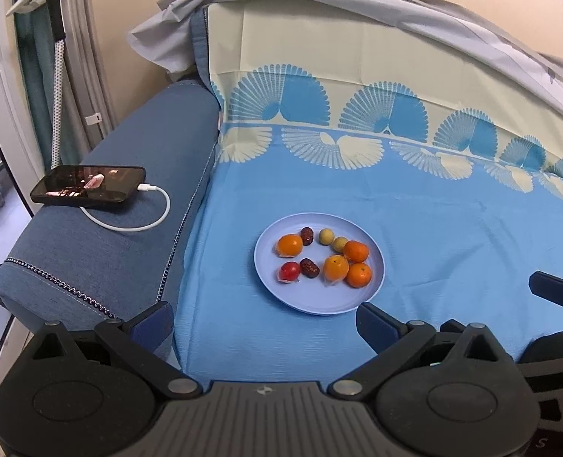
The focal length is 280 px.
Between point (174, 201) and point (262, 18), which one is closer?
point (174, 201)

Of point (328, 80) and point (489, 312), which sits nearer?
point (489, 312)

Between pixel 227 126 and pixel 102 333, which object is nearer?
pixel 102 333

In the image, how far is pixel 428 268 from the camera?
43.0 cm

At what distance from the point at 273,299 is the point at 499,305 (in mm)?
394

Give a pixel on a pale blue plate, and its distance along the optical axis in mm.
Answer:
(313, 303), 379 mm

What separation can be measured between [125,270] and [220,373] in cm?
16.2

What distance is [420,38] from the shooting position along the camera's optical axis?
22.24 inches

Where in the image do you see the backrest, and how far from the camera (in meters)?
(351, 60), 0.620 meters

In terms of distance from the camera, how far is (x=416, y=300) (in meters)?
0.383

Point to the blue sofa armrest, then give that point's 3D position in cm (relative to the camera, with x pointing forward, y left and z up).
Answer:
(132, 226), at (28.6, 16.8, 0.3)

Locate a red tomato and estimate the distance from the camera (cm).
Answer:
[289,271], 38.6 cm

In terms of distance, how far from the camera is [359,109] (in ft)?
2.270

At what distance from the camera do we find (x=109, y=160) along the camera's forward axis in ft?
1.150

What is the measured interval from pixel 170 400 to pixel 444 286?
458 mm

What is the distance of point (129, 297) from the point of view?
26.0cm

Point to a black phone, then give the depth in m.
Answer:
(88, 186), 0.282 m

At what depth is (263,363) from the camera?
0.313 meters

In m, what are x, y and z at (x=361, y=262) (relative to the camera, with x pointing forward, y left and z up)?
(0.400, -0.118, -0.050)

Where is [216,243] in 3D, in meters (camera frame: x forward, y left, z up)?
(0.450, 0.107, -0.024)

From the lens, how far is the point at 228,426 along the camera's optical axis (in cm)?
4.5

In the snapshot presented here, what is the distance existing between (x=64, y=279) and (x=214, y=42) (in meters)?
0.660
